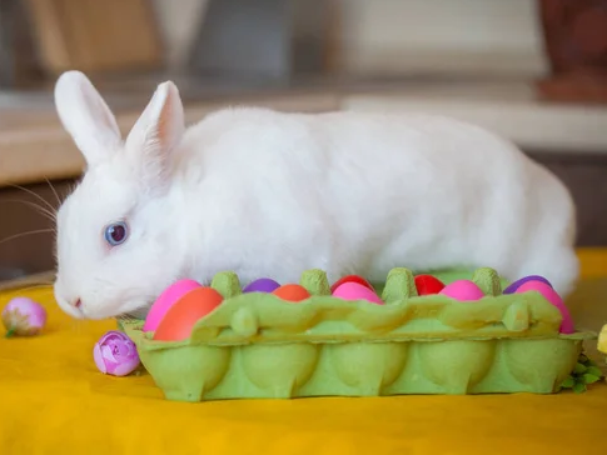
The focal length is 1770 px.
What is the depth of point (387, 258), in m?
1.128
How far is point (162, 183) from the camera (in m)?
1.054
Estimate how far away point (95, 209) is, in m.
1.036
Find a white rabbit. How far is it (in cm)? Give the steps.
Position in the image: (294, 199)
Edge pixels: (69, 199), (572, 203)
Size in pixels = sqrt((572 - 69)**2 + (203 - 199)**2) = 503 px
Actual size ~ 30.9 cm
Depth = focal length * actual size / size in pixels = 1770 * 30.9 / 503 = 108.7 cm
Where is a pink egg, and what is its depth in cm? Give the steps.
Position in the image: (552, 300)
Edge pixels: (530, 281), (575, 330)
Size in pixels = sqrt((575 - 530)**2 + (330 - 281)**2) = 67 px
Actual size ~ 3.7 cm
Depth = focal length * actual size / size in pixels = 1770 * 3.7 / 67 = 97.7 cm
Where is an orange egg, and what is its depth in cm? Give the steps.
Position in the image: (187, 314)
Edge pixels: (154, 339), (214, 290)
Size in pixels = sqrt((214 - 154)**2 + (339 - 290)**2) = 77 px
Actual size ~ 4.2 cm
Depth = focal length * actual size / size in pixels = 1770 * 4.2 / 77 = 96.5 cm
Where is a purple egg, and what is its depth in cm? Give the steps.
Position in the image: (525, 280)
Edge pixels: (503, 290), (548, 280)
Size in pixels = sqrt((548 - 503)**2 + (290 - 280)**2) = 46 px
Actual size ~ 2.7 cm
Depth = focal length * actual size / size in pixels = 1770 * 2.7 / 46 = 103.9 cm
